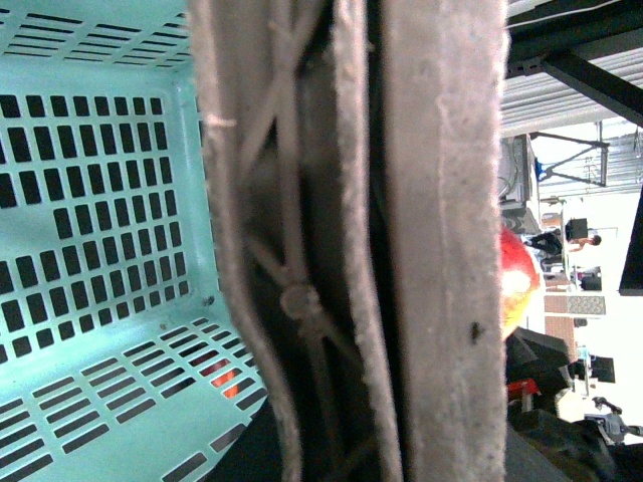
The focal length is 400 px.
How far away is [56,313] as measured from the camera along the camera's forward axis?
9.4cm

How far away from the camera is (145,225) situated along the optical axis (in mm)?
104

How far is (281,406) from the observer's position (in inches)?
2.40

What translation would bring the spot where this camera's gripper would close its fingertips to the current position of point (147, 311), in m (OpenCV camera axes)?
(-0.056, -0.003, 0.006)

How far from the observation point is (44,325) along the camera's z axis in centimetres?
9.3

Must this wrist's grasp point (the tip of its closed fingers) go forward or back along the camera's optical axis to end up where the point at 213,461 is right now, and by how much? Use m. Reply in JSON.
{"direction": "back", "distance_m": 0.028}

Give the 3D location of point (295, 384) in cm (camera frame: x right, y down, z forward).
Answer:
(-0.4, 2.1, 6.1)

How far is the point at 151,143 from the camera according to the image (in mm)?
102

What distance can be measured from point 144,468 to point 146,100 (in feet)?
0.27

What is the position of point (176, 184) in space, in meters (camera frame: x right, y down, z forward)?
(-0.039, -0.017, 0.109)

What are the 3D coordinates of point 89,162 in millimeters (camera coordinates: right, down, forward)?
(-54, -19, 93)

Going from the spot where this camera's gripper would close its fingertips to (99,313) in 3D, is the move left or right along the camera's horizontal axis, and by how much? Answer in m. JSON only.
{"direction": "left", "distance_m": 0.065}

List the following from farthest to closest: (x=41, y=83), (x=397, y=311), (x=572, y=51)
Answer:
(x=572, y=51) → (x=41, y=83) → (x=397, y=311)

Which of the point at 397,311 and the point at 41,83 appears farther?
the point at 41,83

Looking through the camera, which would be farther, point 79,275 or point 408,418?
point 79,275

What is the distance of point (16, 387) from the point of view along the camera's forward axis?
92mm

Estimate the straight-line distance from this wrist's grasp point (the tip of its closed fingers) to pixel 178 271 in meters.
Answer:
0.05

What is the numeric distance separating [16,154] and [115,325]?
0.05 m

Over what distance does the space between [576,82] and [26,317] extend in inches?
27.91

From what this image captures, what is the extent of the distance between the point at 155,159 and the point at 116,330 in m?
0.05

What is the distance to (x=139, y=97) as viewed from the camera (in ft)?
0.32

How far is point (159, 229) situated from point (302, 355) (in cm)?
6.5

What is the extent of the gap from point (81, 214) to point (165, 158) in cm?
2.5

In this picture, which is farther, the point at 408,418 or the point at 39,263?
the point at 39,263

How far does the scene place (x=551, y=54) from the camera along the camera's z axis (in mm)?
612

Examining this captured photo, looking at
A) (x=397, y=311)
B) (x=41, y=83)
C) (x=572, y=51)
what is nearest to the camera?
(x=397, y=311)

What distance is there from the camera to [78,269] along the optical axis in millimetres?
95
